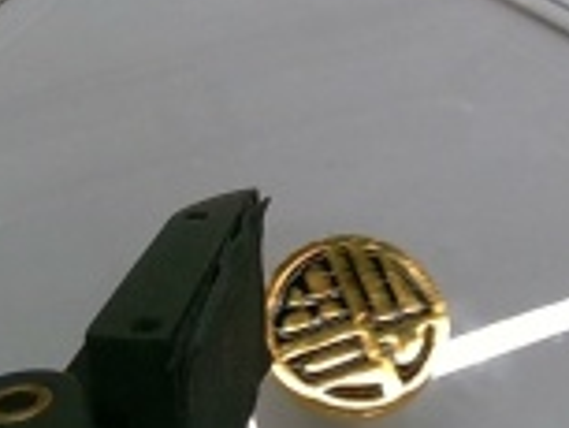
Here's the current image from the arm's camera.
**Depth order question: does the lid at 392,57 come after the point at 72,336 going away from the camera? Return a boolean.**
true

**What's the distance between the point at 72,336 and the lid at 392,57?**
0.107 metres

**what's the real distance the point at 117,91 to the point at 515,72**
0.105 metres

